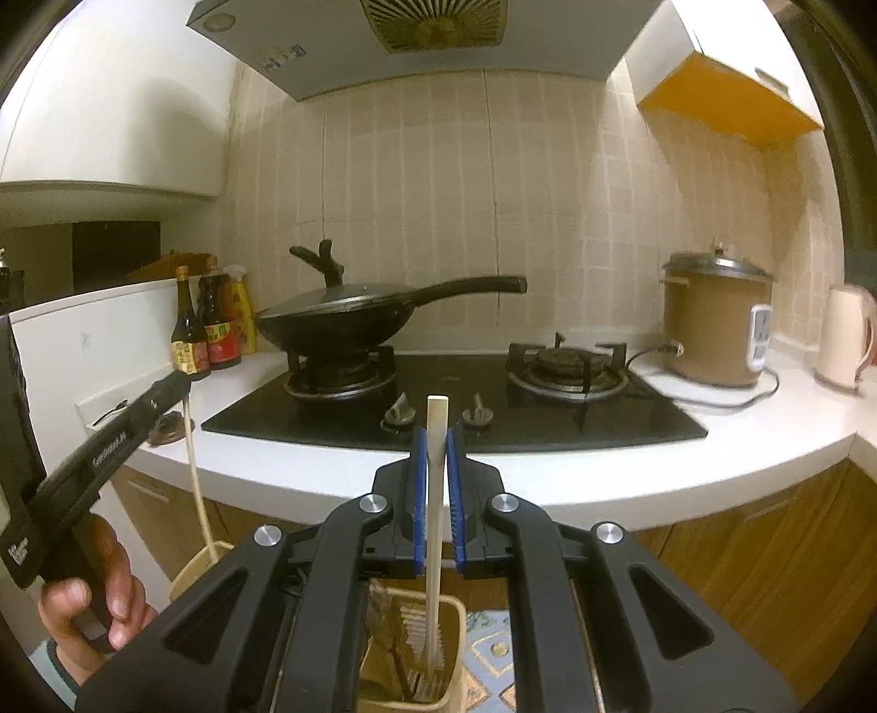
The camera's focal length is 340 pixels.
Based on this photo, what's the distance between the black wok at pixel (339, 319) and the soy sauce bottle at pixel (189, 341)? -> About 466mm.
